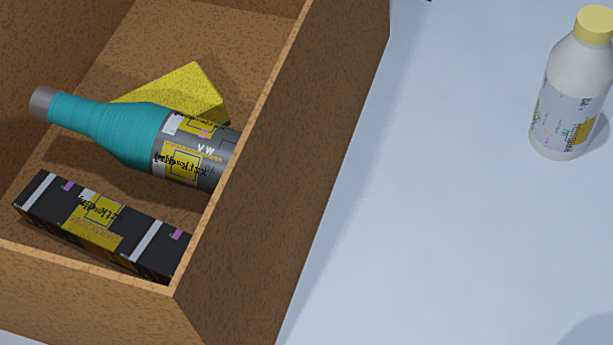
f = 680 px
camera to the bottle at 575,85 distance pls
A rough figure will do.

0.53 m

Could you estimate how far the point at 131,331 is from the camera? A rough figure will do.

0.44 m

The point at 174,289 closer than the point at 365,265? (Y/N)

Y

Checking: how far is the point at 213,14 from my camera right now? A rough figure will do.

0.76 m

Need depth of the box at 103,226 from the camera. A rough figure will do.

0.58 m

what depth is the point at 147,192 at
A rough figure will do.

0.64 m

